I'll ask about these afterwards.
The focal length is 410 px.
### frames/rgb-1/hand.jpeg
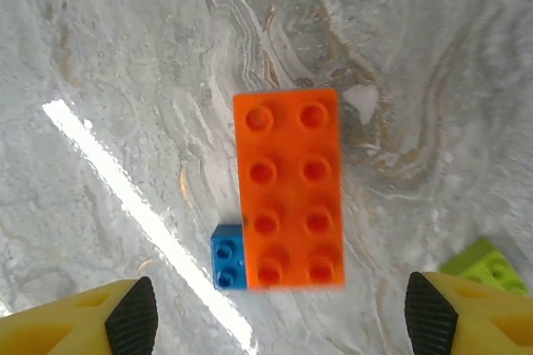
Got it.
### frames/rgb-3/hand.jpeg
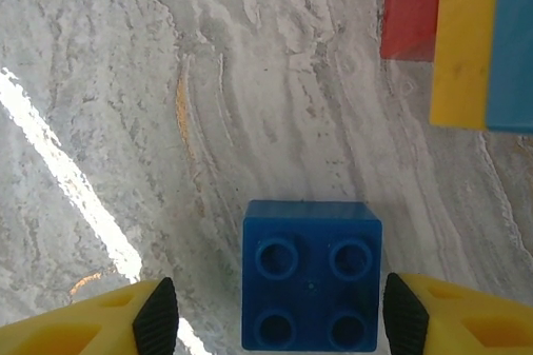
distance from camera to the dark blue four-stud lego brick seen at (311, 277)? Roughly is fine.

4 in

